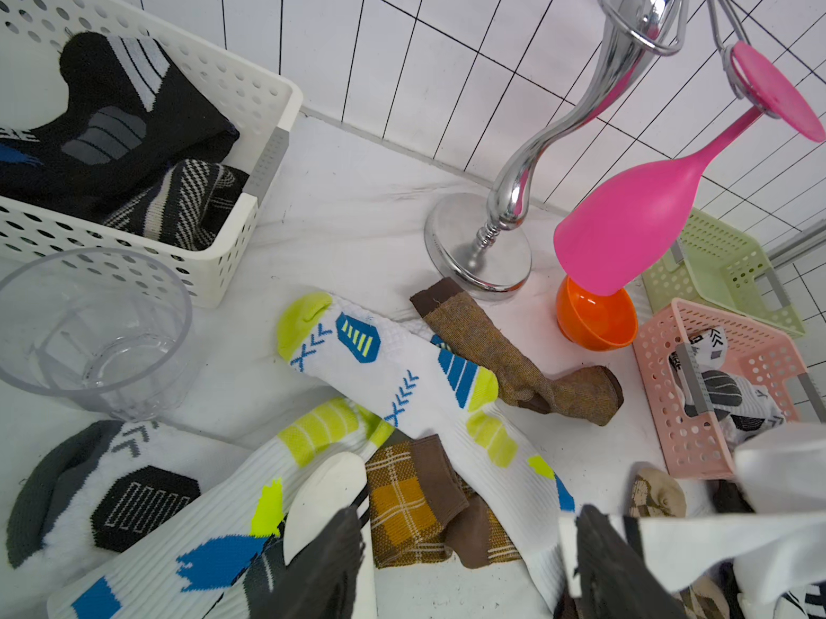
Which way is the blue-and-yellow printed white sock at x=403, y=374 from the fingertips, left or right, and how far in centimetres? Round it. Leave out the unit. Use signs: + is left.
5

From fingertips to the white basket at x=237, y=231, what's the distance in centimetres? Round it. Leave out the unit.
24

I want to know how far the blue-and-yellow printed white sock at x=403, y=374 is from the camera. In centimetres, please. Round it. Leave out the unit.
32

Operator question: is the brown sock at x=514, y=357 on the right of the gripper? True or false?
True.

